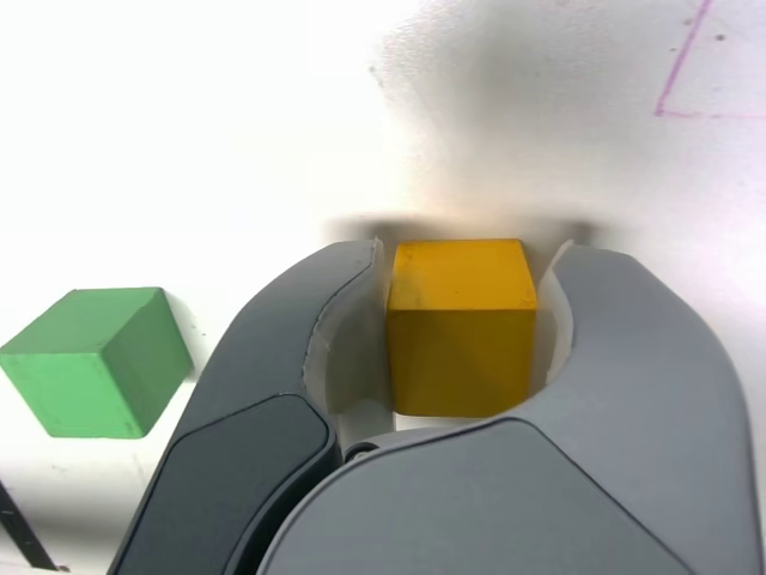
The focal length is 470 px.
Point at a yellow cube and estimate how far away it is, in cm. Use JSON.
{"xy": [461, 326], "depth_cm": 11.7}
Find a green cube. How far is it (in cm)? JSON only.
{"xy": [96, 359], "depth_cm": 14.8}
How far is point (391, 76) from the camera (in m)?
0.128
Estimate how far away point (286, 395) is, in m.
0.076
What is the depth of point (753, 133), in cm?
12.5
